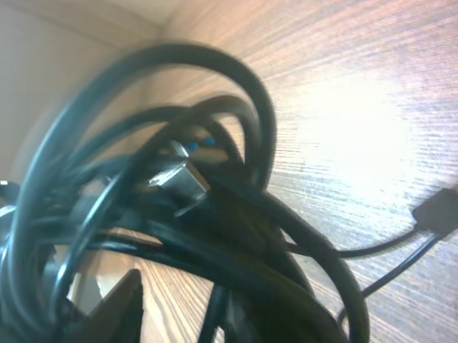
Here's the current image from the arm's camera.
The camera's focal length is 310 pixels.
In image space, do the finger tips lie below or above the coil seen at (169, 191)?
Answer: Below.
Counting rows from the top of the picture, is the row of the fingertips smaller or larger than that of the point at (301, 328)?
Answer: Smaller.
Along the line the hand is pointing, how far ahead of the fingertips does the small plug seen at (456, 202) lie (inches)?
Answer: 2.9
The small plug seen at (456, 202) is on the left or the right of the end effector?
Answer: right
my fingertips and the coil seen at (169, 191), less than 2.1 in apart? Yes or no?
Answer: Yes.
